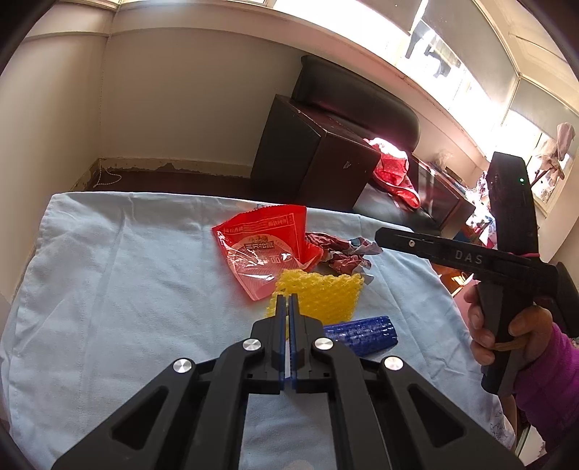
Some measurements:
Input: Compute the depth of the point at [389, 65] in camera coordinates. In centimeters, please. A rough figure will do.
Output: I'd say 84 cm.
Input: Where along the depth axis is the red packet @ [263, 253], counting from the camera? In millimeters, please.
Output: It's 201 mm away.
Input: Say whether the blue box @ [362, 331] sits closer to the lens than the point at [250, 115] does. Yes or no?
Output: Yes
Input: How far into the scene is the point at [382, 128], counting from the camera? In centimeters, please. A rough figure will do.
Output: The depth is 99 cm.
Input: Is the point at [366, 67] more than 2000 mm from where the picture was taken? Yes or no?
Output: No
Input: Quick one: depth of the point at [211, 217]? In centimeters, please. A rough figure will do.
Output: Somewhere near 22 cm.
